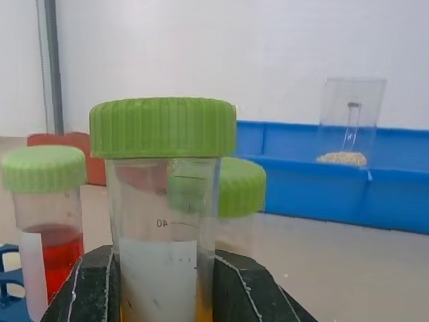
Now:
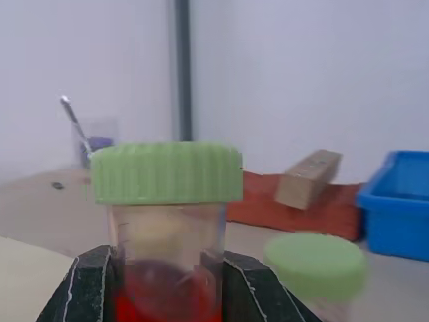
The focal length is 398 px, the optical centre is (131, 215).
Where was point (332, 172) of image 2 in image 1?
hidden
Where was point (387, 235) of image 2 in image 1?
hidden
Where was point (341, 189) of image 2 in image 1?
hidden
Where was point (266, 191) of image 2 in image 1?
hidden
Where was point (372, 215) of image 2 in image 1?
hidden
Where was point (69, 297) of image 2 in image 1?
on the gripper
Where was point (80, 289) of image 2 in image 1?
on the gripper
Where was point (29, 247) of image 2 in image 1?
out of view
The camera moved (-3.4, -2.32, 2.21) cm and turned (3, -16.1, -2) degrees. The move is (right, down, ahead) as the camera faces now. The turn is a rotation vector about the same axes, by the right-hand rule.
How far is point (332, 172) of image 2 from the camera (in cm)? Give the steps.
Match in image 1: hidden, so can't triangulate
Estimated depth ≈ 51.6 cm
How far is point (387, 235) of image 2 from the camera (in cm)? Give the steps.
Match in image 1: hidden, so can't triangulate
Estimated depth ≈ 36.4 cm
